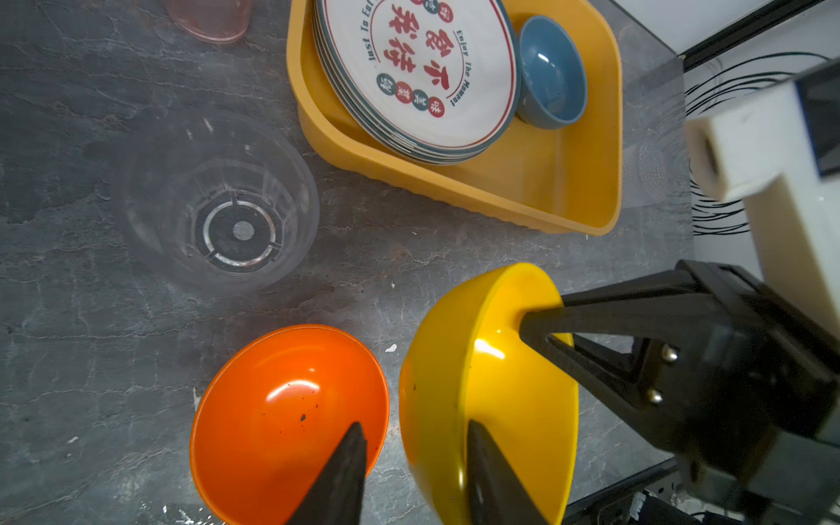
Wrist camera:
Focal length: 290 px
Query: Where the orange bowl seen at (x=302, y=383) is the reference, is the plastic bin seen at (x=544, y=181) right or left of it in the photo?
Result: right
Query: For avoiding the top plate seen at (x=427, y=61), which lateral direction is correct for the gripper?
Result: left
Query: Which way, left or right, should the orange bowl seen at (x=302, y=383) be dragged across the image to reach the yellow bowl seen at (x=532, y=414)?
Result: right
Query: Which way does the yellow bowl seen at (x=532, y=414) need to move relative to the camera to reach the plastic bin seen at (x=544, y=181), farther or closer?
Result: farther
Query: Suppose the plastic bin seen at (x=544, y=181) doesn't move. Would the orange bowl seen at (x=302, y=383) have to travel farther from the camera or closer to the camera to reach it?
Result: farther
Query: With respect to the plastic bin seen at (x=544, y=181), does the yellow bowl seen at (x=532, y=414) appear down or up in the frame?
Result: down
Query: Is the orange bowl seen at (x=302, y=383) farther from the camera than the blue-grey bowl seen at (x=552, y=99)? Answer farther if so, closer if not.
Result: closer
